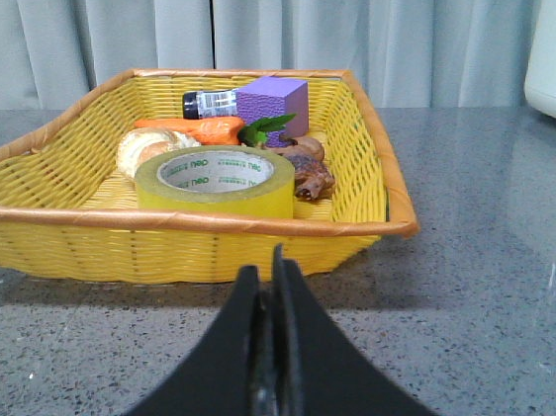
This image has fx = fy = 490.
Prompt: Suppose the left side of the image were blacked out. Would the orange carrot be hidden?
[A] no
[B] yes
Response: B

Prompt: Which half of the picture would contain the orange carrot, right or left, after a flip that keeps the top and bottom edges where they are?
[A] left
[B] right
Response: B

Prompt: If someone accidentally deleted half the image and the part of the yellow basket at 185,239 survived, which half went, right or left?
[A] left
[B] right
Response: B

